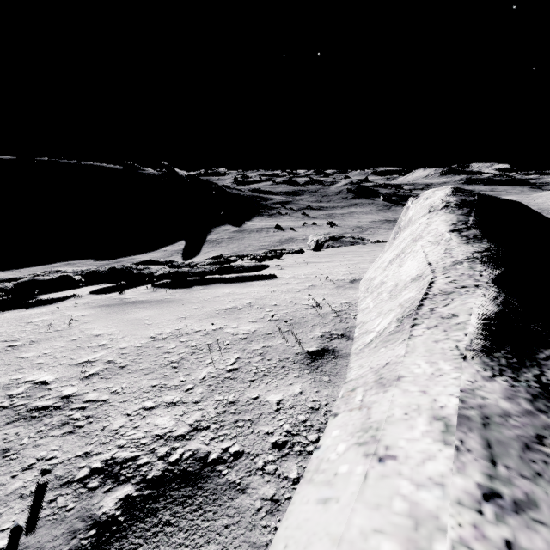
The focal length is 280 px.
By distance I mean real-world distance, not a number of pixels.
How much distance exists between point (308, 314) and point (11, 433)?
241 cm

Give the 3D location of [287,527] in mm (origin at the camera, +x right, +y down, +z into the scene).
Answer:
(43, 868, 947)

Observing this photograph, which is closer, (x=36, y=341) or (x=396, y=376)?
(x=396, y=376)

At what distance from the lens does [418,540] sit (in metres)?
0.75

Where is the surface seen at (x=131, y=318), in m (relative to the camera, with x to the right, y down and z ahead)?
(-1.57, 0.48, 3.02)

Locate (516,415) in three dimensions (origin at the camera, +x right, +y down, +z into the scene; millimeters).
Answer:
(1011, 587, 1149)

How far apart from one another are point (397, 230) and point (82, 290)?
676 cm

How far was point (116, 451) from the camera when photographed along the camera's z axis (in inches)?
49.7

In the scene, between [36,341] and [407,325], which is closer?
[407,325]

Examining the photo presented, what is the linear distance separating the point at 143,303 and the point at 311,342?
2.47m

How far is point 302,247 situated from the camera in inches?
1857

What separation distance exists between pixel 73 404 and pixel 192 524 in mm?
1088

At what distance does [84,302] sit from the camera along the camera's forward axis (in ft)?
13.0

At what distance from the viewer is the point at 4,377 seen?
1.87m

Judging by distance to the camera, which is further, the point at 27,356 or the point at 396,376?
the point at 27,356

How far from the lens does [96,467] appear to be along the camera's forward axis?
46.4 inches

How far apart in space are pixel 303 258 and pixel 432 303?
874 centimetres

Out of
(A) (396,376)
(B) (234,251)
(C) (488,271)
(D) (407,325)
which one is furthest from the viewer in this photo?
(B) (234,251)

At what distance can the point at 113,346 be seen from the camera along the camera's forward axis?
2.31 m

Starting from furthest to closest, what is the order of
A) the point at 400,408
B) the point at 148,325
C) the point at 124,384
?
the point at 148,325, the point at 124,384, the point at 400,408

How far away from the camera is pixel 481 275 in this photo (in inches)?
91.4

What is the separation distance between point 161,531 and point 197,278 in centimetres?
511

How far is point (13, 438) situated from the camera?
1343 millimetres
